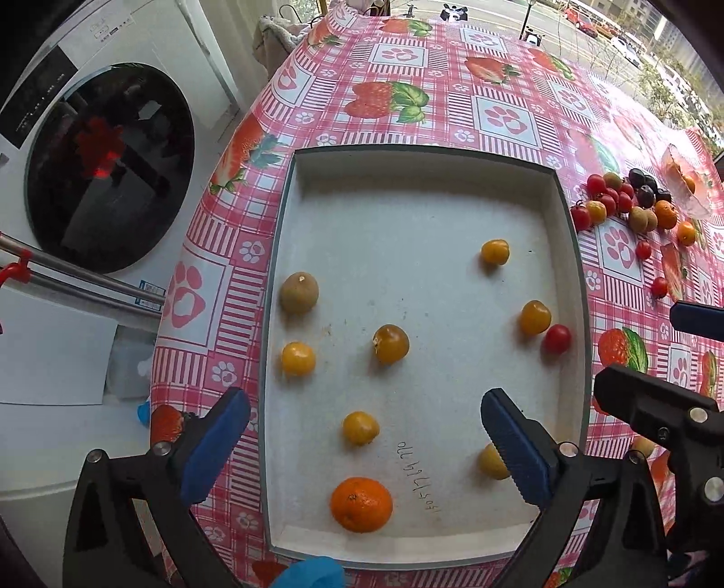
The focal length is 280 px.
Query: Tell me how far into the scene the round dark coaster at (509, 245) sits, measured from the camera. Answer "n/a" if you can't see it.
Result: n/a
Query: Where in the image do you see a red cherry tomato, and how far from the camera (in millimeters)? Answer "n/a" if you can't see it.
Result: (557, 338), 163 millimetres
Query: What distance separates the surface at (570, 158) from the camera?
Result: 210 millimetres
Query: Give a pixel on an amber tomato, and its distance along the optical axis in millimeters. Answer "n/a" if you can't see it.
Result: (390, 344), 166 millimetres
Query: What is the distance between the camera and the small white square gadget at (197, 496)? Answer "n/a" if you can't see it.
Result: n/a
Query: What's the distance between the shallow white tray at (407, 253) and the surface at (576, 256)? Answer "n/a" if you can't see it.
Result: 128 millimetres
